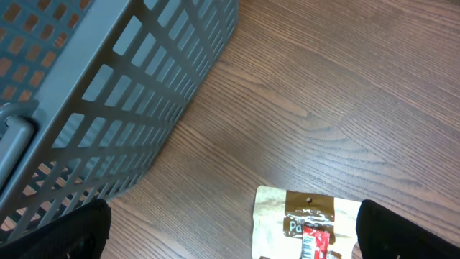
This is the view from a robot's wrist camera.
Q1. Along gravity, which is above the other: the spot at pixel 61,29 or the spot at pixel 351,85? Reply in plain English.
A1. It's the spot at pixel 61,29.

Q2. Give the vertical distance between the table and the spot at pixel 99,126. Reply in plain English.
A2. Its height is 208 mm.

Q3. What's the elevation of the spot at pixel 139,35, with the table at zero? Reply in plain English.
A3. It's 232 mm up.

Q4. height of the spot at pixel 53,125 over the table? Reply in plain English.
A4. Its height is 261 mm.

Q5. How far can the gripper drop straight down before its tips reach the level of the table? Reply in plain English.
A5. The drop is 274 mm.

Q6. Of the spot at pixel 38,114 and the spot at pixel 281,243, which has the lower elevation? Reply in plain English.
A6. The spot at pixel 281,243 is lower.

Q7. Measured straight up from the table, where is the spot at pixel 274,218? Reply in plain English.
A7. Its height is 22 mm.

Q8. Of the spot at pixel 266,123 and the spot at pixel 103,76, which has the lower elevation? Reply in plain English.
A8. The spot at pixel 266,123 is lower.

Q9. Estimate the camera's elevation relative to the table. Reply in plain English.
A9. It's 371 mm up.

